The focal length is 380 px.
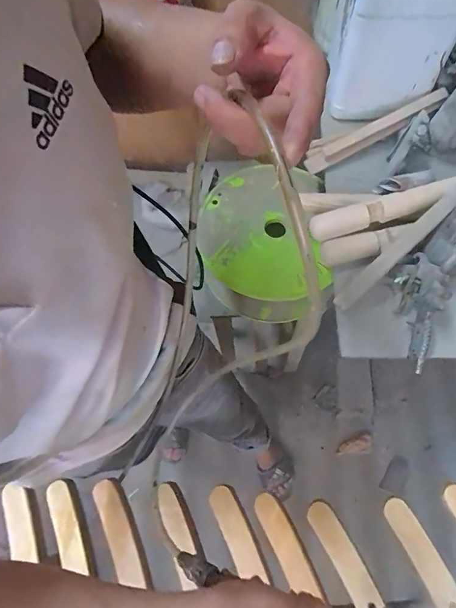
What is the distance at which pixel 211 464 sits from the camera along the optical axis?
1.218m

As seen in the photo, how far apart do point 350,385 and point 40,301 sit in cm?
121.9

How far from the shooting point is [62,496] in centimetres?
62.2

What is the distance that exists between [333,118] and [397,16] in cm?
20.8

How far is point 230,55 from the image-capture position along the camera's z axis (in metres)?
0.223

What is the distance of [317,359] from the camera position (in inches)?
52.48

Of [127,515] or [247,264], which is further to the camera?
[247,264]

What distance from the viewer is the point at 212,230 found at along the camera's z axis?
0.775 m

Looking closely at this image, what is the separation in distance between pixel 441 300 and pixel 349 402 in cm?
84.2

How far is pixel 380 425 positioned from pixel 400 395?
0.131m

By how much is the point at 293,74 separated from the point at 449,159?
25.84 inches

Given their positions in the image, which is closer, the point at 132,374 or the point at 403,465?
the point at 132,374

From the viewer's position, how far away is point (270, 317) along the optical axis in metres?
0.819

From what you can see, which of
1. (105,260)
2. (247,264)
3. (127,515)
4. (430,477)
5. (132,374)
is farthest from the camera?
(430,477)

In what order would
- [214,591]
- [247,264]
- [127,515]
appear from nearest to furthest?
1. [214,591]
2. [127,515]
3. [247,264]

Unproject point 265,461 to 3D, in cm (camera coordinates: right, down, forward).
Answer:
(13.0, 52.0, 121.5)

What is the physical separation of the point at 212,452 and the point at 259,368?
1.073 feet

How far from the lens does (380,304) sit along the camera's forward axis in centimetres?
62.3

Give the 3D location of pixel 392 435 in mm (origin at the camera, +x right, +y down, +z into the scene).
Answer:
(602, 479, 1282)

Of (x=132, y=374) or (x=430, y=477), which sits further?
(x=430, y=477)

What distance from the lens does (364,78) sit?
70.6 centimetres

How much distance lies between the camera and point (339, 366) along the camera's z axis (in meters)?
1.307

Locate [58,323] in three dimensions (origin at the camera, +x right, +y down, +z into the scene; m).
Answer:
(-0.112, 0.014, 0.274)
